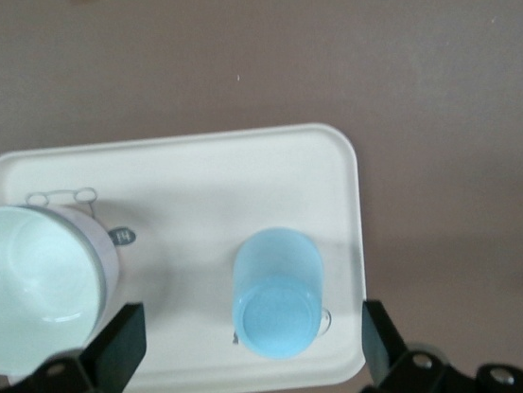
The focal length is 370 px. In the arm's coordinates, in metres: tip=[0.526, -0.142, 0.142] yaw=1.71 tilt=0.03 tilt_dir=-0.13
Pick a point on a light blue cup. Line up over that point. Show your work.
Light blue cup: pixel (279, 292)
Spot straight below the gripper: (267, 224)
Gap right in the image ≈ 0.010 m
Gap up in the image ≈ -0.020 m
Image right, in the arm's axes = (cos(yaw), sin(yaw)) = (cos(1.71), sin(1.71)) = (-0.139, 0.990)
Image up, in the arm's axes = (-sin(yaw), cos(yaw)) = (-0.990, -0.139)
Move = gap right · image right + gap up · image up = 0.010 · (-0.139, 0.990) + (-0.020) · (-0.990, -0.139) = (0.018, 0.013) m
New position = tip + move = (0.526, -0.142) + (0.018, 0.013) = (0.544, -0.129) m
Distance to move = √(0.018² + 0.013²) = 0.022 m
Lined up before moving (within 0.02 m)? 0.022 ≥ 0.02, so no
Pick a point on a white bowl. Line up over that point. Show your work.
White bowl: pixel (34, 288)
Spot straight below the gripper: (267, 224)
Gap right in the image ≈ -0.189 m
Gap up in the image ≈ -0.045 m
Image right, in the arm's axes = (cos(yaw), sin(yaw)) = (cos(1.71), sin(1.71)) = (-0.139, 0.990)
Image up, in the arm's axes = (-sin(yaw), cos(yaw)) = (-0.990, -0.139)
Move = gap right · image right + gap up · image up = -0.189 · (-0.139, 0.990) + (-0.045) · (-0.990, -0.139) = (0.071, -0.181) m
New position = tip + move = (0.526, -0.142) + (0.071, -0.181) = (0.597, -0.323) m
Distance to move = √(0.071² + (-0.181)²) = 0.194 m
Lined up before moving (within 0.02 m)? 0.194 ≥ 0.02, so no
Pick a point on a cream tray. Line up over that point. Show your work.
Cream tray: pixel (209, 174)
Spot straight below the gripper: (267, 224)
Gap right in the image ≈ -0.047 m
Gap up in the image ≈ 0.042 m
Image right, in the arm's axes = (cos(yaw), sin(yaw)) = (cos(1.71), sin(1.71)) = (-0.139, 0.990)
Image up, in the arm's axes = (-sin(yaw), cos(yaw)) = (-0.990, -0.139)
Move = gap right · image right + gap up · image up = -0.047 · (-0.139, 0.990) + 0.042 · (-0.990, -0.139) = (-0.035, -0.052) m
New position = tip + move = (0.526, -0.142) + (-0.035, -0.052) = (0.491, -0.194) m
Distance to move = √((-0.035)² + (-0.052)²) = 0.063 m
Lined up before moving (within 0.02 m)? 0.063 ≥ 0.02, so no
